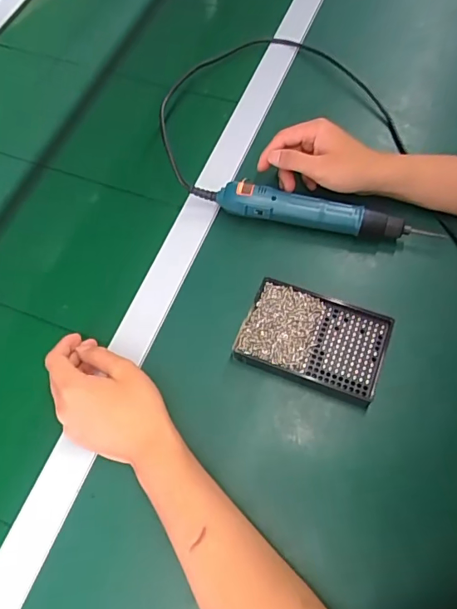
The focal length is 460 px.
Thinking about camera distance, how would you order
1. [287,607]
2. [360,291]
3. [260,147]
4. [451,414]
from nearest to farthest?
1. [287,607]
2. [451,414]
3. [360,291]
4. [260,147]

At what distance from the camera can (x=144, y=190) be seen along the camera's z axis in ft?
1.876

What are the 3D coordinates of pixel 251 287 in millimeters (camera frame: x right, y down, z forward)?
(25, -19, 507)

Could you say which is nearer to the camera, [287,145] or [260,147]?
[287,145]

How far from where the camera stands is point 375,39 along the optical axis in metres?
0.640

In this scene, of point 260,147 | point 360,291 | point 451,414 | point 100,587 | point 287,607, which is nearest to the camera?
point 287,607

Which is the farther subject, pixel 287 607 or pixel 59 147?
pixel 59 147

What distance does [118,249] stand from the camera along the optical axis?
550 mm

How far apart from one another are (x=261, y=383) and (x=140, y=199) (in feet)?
0.909

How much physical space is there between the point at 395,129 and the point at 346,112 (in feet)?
0.217

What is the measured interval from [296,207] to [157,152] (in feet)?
0.673

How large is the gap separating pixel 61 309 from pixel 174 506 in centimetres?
25.8

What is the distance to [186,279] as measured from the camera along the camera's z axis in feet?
1.630

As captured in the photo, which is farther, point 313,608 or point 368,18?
point 368,18

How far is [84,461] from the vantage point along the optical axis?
0.429 meters

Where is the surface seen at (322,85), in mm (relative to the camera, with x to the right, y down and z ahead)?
(125, -290, 609)

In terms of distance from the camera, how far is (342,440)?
0.432m

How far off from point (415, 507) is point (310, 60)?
1.820 feet

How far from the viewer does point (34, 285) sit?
0.515 metres

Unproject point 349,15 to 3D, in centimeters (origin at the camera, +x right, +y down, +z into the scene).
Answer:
(17.4, -41.8, 66.4)

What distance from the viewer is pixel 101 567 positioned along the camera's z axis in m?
0.391

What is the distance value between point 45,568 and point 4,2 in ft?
2.650

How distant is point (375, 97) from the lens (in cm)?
60.2
